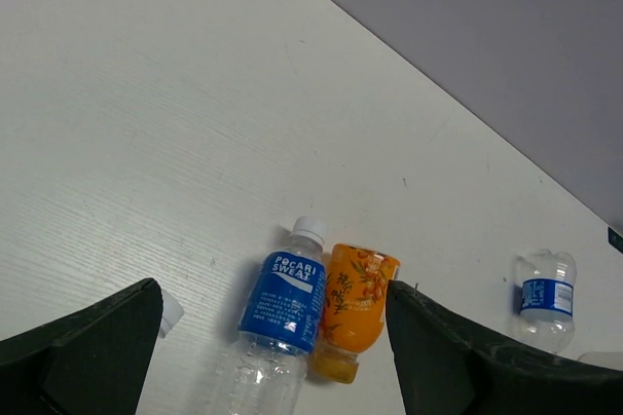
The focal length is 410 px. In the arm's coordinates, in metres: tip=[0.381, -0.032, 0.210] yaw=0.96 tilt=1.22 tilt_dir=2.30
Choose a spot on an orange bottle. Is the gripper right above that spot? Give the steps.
Orange bottle: pixel (359, 271)
Spot straight below the gripper: (151, 324)
Error right in the image ≈ 0.152 m
Error up in the image ≈ 0.044 m
Image right, in the arm's axes = (cos(yaw), sin(yaw)) = (cos(0.96), sin(0.96)) = (0.574, 0.819)
Image up, in the arm's axes = (-sin(yaw), cos(yaw)) = (-0.819, 0.574)
Move = error right * image right + error up * image up = 0.152 * (0.574, 0.819) + 0.044 * (-0.819, 0.574) = (0.051, 0.150) m
New position = tip + move = (0.381, -0.032) + (0.051, 0.150) = (0.432, 0.118) m
Distance to move = sqrt(0.051^2 + 0.150^2) = 0.158 m
Lined up (within 0.02 m)? 0.158 >= 0.02, so no
